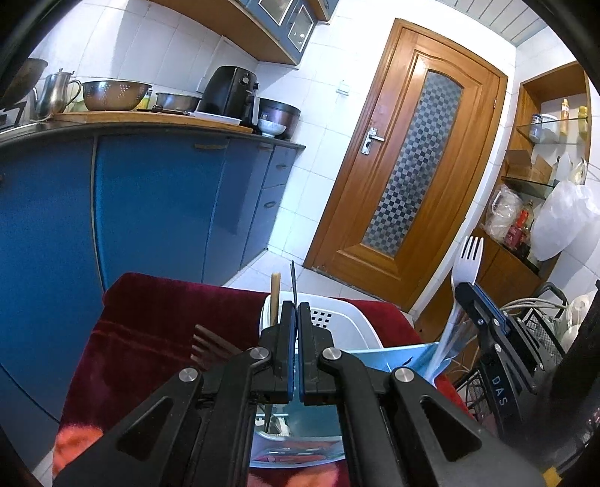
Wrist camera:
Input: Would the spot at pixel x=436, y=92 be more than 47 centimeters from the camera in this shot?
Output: yes
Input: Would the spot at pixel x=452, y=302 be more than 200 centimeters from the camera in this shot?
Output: no
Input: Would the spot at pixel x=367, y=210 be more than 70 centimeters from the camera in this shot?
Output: yes
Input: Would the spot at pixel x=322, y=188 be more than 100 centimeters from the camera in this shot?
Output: yes
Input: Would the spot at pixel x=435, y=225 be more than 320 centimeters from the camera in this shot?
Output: no
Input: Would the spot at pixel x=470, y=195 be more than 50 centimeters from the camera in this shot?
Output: yes
